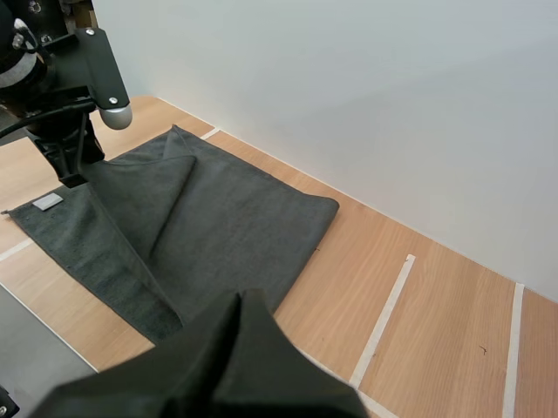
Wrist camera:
For the surface at 234,77 versus the surface at 411,380, the deeper object is the surface at 234,77.
Looking through the camera, the surface at 33,209 is about 0.48 m away.
The surface at 147,285 has a depth from the camera of 0.43 m.
The distance between the lens and the surface at 297,303 is 0.44 m.
Of the surface at 151,249 and the surface at 314,224, the one nearer the lens is the surface at 151,249.
